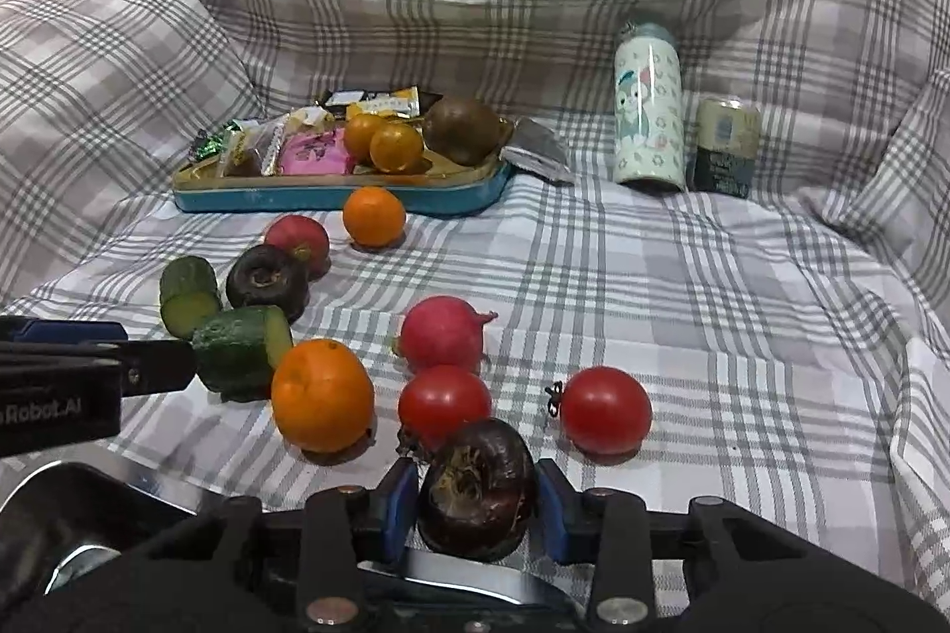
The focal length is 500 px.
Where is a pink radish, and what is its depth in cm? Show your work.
Pixel: (440, 333)
Endpoints: (401, 323), (483, 351)
Size in the image = sqrt((483 - 401)^2 + (351 - 323)^2) = 87 px
Real size: about 3.6 cm
Depth = focal length * real size / size in the image = 500 * 3.6 / 87 = 20.7 cm
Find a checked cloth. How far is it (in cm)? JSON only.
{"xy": [698, 284], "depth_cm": 27.9}
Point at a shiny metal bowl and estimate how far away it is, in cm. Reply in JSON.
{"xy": [102, 509], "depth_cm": 15.0}
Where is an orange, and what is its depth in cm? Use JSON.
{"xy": [322, 394], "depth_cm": 16.7}
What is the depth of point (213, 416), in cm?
19.5
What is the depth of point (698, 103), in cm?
39.7
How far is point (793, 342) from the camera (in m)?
0.235
